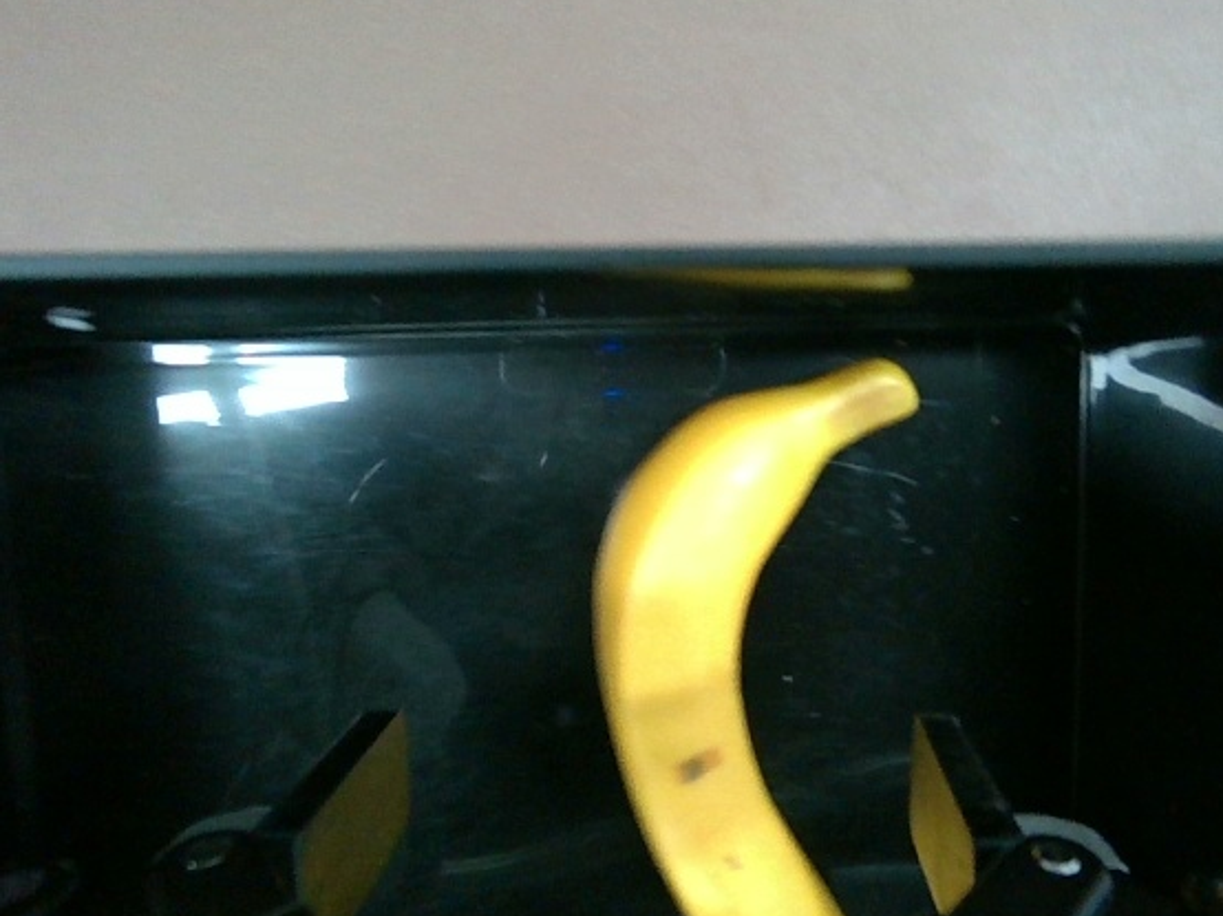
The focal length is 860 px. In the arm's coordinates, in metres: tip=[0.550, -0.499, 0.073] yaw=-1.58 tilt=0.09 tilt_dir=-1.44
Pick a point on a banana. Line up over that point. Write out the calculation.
Banana: at (703, 510)
Going straight down, the gripper lands at: (655, 688)
Offset right in the picture: about 0.013 m
Offset up in the picture: about 0.042 m
Picture right, in the arm's axes = (cos(yaw), sin(yaw)) = (cos(-1.58), sin(-1.58)) = (-0.009, -1.000)
Picture up, in the arm's axes = (-sin(yaw), cos(yaw)) = (1.000, -0.009)
Move = offset right * picture right + offset up * picture up = 0.013 * (-0.009, -1.000) + 0.042 * (1.000, -0.009) = (0.042, -0.013) m
Target = tip + move = (0.550, -0.499) + (0.042, -0.013) = (0.592, -0.512) m
Distance to move = sqrt(0.042^2 + (-0.013)^2) = 0.044 m
Lined up already (within 0.02 m)? 0.044 >= 0.02, so no
